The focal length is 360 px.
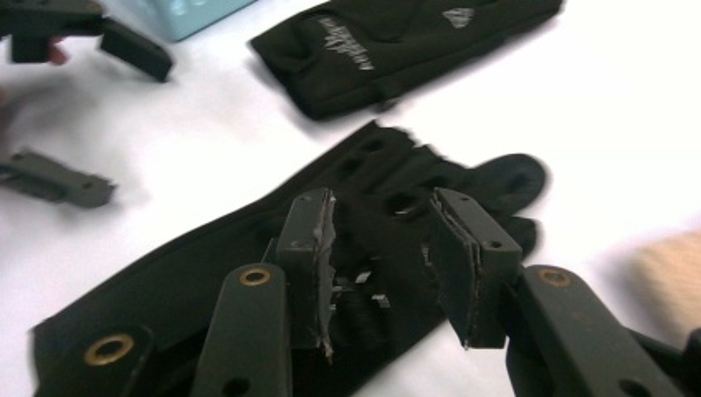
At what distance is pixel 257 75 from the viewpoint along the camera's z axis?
23.4cm

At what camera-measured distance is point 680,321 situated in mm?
128

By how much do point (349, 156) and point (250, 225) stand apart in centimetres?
6.0

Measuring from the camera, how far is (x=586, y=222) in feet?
0.551

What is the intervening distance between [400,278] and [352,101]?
0.348 feet

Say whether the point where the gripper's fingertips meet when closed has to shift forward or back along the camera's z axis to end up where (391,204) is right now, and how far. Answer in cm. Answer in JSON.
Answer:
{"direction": "forward", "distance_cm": 5.6}

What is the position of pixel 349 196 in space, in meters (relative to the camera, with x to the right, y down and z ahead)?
(0.000, -0.001, 0.170)

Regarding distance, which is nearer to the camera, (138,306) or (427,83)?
(138,306)

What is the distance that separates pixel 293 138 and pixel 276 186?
0.033 m

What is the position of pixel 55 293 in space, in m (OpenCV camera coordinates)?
(-0.136, 0.044, 0.165)

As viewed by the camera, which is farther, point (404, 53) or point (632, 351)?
point (404, 53)

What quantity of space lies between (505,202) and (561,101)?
0.290 feet

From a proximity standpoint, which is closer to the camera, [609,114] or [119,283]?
[119,283]

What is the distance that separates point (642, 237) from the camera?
16.4cm

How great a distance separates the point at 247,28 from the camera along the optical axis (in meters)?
0.260

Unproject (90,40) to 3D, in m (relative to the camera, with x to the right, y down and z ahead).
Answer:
(-0.188, -0.114, 0.258)

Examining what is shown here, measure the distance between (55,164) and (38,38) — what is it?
83 mm

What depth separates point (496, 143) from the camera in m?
0.196

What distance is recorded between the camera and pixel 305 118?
0.213 m

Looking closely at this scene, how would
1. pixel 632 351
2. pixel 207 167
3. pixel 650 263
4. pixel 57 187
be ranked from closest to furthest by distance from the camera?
1. pixel 632 351
2. pixel 650 263
3. pixel 57 187
4. pixel 207 167

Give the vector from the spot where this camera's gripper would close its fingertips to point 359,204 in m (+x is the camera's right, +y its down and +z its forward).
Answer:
(-0.004, -0.004, 0.055)

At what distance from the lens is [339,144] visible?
0.623 feet

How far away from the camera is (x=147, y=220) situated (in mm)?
183

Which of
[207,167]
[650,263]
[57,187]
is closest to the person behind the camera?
[650,263]

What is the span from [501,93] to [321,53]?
0.109 m

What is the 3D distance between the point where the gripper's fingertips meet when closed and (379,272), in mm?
37

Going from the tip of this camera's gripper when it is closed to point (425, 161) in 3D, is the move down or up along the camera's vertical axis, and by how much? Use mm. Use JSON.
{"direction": "up", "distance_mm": 25}
